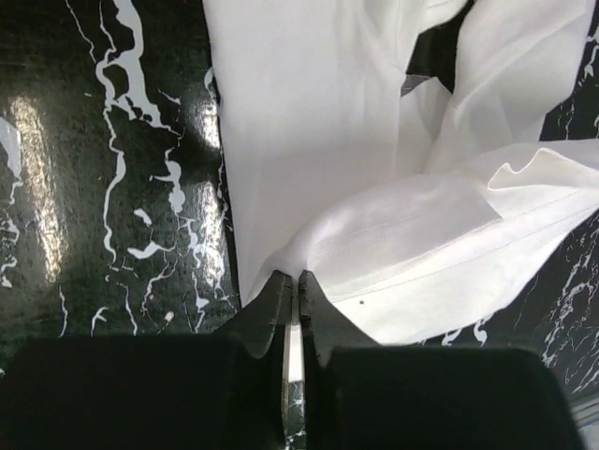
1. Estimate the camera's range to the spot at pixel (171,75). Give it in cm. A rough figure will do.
17
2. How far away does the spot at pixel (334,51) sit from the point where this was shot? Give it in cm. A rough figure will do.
19
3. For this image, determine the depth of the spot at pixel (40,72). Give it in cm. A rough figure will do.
15
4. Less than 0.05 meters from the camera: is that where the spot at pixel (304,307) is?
Nope
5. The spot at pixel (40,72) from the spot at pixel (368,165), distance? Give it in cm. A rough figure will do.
17
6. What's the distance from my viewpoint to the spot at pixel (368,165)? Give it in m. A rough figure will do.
0.22
